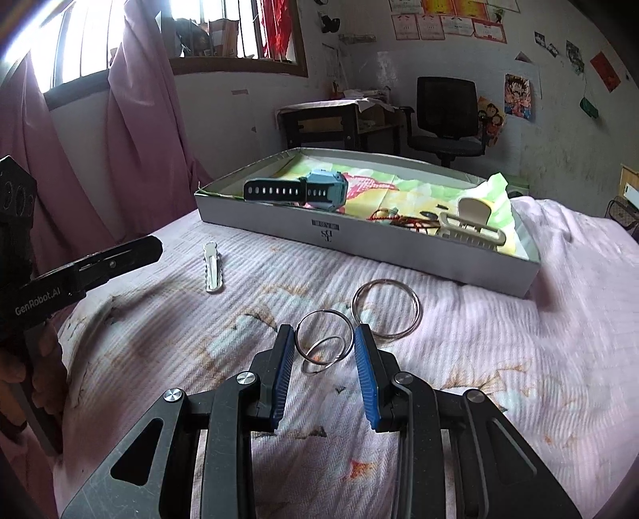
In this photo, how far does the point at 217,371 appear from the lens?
0.351 ft

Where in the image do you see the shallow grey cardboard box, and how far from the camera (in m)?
[360,244], 0.191 m

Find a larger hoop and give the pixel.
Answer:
(386, 314)

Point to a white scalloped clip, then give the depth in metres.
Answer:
[211,268], 0.174 metres

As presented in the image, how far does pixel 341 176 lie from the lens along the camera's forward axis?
24.0 centimetres

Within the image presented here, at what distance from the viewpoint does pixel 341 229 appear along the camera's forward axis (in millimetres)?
189

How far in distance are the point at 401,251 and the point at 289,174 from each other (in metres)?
0.265

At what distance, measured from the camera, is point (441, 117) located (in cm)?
134.6

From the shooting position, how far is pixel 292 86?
1040 millimetres

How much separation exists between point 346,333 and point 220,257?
4.74 inches

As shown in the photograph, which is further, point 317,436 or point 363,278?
point 363,278

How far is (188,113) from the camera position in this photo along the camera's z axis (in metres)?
0.618

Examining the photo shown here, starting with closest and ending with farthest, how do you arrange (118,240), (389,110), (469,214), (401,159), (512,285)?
(512,285) → (469,214) → (401,159) → (118,240) → (389,110)

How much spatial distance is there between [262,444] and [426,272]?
0.163m

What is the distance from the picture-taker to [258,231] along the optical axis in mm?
230

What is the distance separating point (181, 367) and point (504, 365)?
0.571 ft

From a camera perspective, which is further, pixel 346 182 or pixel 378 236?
pixel 346 182

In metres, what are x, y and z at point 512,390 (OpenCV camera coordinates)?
(0.100, 0.063, 0.087)

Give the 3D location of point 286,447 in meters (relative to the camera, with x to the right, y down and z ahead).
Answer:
(-0.014, 0.072, 0.079)

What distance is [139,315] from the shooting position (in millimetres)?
130
